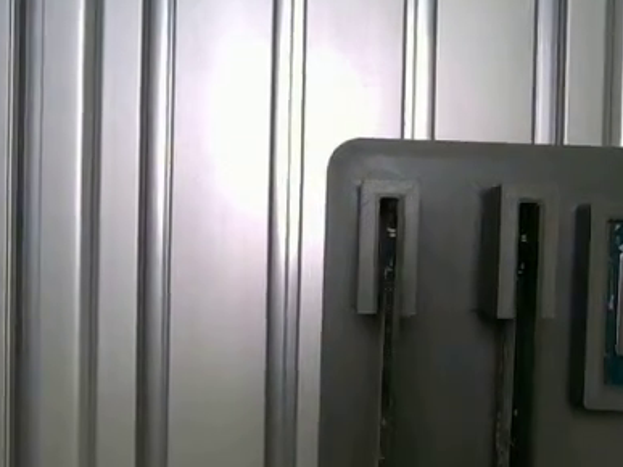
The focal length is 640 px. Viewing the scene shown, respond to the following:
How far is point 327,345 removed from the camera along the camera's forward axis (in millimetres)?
183

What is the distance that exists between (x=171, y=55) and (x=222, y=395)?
106 mm

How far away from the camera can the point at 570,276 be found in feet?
0.586

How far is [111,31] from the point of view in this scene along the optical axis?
200mm

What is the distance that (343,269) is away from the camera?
18.3 centimetres

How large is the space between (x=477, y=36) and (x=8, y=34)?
14.3cm

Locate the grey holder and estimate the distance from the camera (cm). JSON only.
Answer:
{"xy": [462, 445], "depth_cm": 17.9}

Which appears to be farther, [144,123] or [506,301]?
[144,123]

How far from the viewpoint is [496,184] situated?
18.3cm

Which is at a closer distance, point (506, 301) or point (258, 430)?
point (506, 301)

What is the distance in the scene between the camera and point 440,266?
182 mm

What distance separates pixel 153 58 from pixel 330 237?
0.079 metres

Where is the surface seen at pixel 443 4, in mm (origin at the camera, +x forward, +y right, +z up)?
(196, 40, 70)

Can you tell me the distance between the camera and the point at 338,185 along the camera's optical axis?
18.5 centimetres

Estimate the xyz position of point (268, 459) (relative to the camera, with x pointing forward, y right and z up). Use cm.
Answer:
(19.2, -1.3, -7.0)

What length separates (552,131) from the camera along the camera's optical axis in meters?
0.193

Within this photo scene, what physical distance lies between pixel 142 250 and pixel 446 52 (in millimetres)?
111

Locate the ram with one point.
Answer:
(385, 348)
